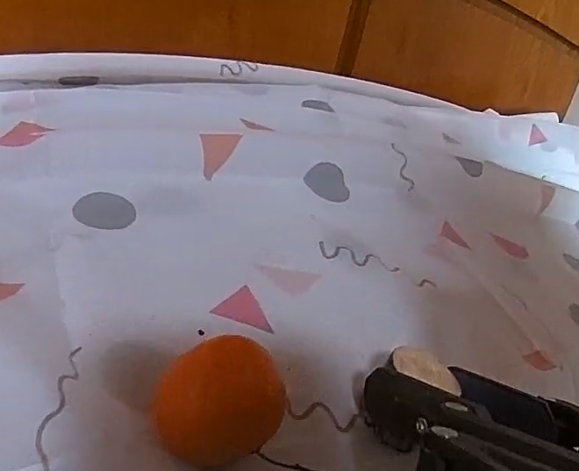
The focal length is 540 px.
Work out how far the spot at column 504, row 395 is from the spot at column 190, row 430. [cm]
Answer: ~11.6 cm
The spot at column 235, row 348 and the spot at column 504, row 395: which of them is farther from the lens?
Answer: the spot at column 504, row 395
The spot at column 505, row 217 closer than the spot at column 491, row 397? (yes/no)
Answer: no
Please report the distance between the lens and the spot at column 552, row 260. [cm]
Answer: ~39.8 cm
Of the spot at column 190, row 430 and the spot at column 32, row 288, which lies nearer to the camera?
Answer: the spot at column 190, row 430
